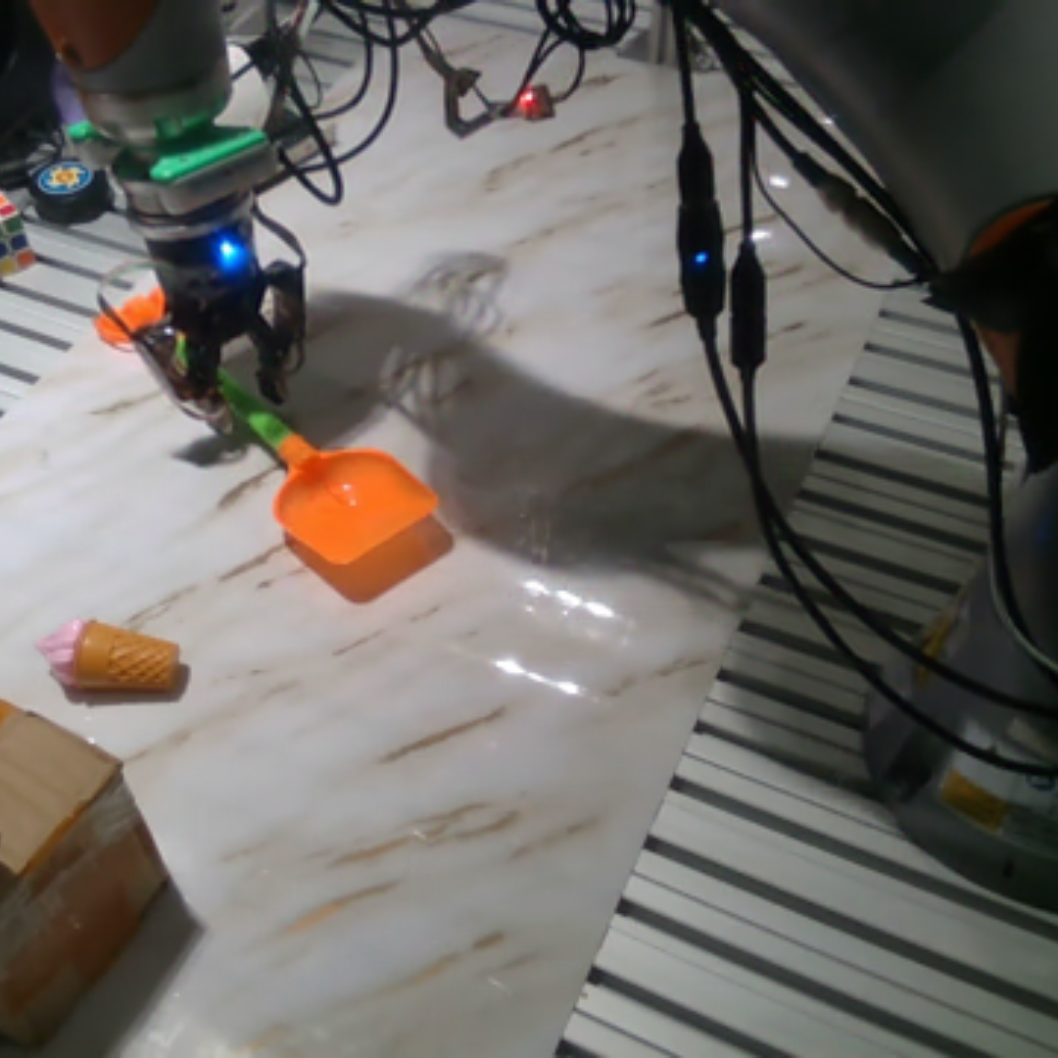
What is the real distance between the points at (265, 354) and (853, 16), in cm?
60.7
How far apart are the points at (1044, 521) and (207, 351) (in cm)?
57.9
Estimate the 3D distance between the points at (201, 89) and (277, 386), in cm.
25.7
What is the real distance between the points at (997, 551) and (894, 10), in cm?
30.3
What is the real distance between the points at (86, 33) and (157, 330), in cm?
21.7
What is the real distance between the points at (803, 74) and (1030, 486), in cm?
26.3
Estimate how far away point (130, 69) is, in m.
0.827
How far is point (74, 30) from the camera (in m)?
0.811
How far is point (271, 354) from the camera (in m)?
1.025
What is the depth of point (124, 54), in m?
0.820
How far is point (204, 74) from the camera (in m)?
0.851
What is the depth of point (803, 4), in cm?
52.2
